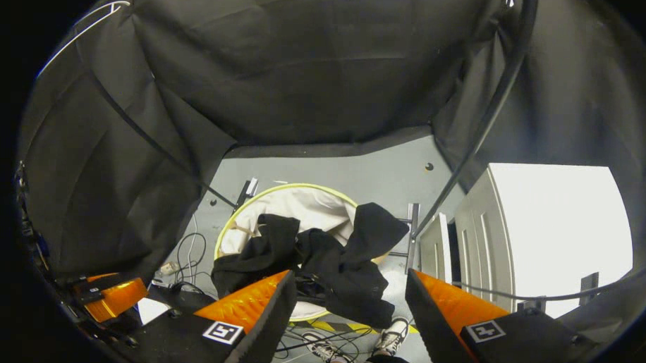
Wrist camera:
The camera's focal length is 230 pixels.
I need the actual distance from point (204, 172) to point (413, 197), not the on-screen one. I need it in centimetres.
Best guess: 110.7 centimetres.
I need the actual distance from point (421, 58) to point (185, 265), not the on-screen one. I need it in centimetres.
Best guess: 153.1 centimetres.
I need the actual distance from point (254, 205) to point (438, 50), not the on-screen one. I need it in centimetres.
Best guess: 92.5 centimetres.
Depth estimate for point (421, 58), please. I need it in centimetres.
About 72.1 centimetres.
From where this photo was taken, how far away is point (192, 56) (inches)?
Its depth is about 27.8 inches.
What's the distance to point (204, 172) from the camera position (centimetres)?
Point (204, 172) sits about 114.7 centimetres away.
